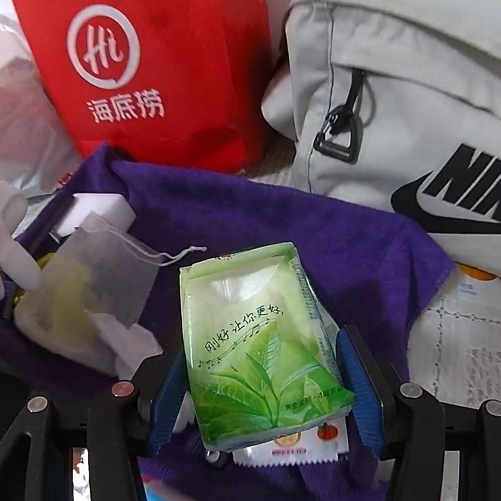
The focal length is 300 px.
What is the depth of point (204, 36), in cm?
17.6
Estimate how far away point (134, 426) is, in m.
0.064
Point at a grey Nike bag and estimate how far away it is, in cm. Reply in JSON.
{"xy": [404, 110], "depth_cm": 15.9}
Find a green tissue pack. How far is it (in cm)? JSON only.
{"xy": [262, 368], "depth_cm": 9.3}
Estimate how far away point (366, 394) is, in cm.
7.9
